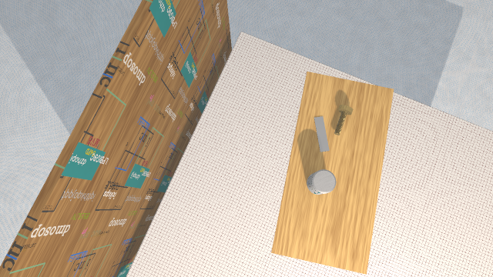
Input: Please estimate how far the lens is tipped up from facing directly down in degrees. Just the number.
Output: 11
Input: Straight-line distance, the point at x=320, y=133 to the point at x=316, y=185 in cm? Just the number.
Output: 21.6
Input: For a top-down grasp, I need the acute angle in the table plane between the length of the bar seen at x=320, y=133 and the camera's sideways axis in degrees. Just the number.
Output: 82
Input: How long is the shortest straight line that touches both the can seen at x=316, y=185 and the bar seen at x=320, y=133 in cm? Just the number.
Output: 7.1
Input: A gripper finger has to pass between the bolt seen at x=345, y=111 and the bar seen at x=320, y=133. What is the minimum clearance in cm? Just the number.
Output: 2.8
